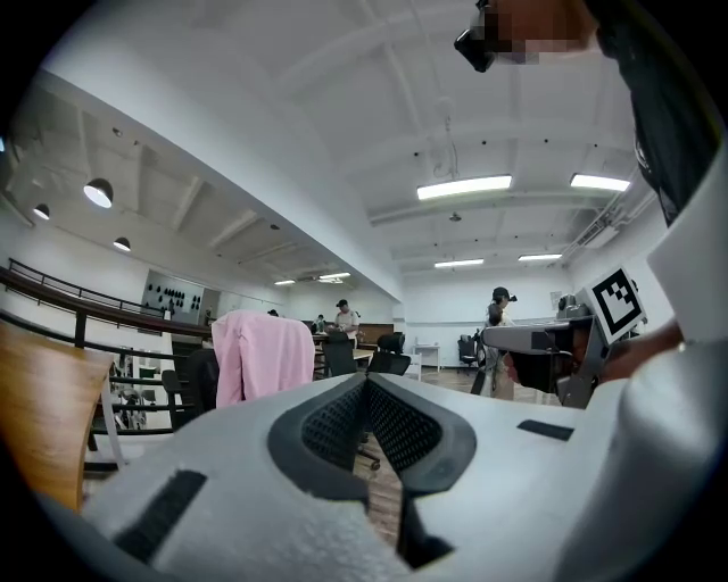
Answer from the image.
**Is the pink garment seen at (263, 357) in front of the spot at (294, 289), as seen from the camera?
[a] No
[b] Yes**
b

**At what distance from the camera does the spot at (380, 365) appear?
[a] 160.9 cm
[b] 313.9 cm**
a

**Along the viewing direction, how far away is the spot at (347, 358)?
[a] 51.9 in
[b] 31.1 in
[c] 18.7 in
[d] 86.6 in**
d

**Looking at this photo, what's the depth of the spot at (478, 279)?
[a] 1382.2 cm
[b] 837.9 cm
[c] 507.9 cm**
c

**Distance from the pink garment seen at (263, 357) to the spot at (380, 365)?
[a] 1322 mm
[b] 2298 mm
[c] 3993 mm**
a

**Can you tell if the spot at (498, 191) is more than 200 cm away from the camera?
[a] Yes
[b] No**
a

